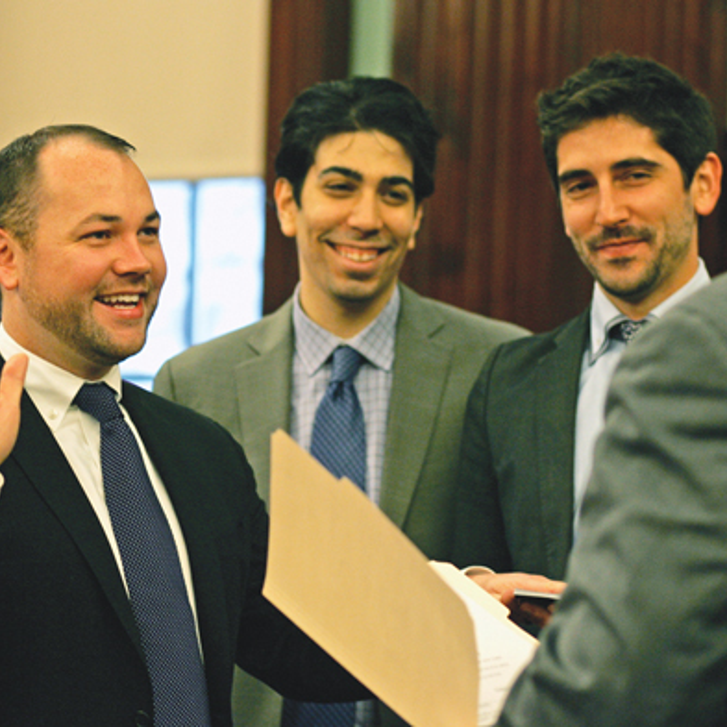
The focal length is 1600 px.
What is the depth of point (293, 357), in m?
2.021
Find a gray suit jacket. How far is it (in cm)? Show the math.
Location: (522, 455)
Edges: (502, 570), (542, 333)
Size in pixels = sqrt((542 - 502)^2 + (570 - 333)^2) = 240 px
Actual size ≈ 26.8 cm
Distance = focal length * actual size / size in pixels = 1600 * 26.8 / 240 = 178.7 cm
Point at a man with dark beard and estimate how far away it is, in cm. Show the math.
Location: (635, 272)
Edges: (491, 591), (665, 69)
Size in pixels = sqrt((665 - 491)^2 + (591 - 69)^2) = 550 px
Actual size ≈ 61.7 cm
Distance = focal length * actual size / size in pixels = 1600 * 61.7 / 550 = 179.5 cm
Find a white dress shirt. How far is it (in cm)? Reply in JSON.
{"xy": [74, 448], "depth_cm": 149.6}
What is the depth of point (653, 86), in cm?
181.6
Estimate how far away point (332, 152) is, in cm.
202.4
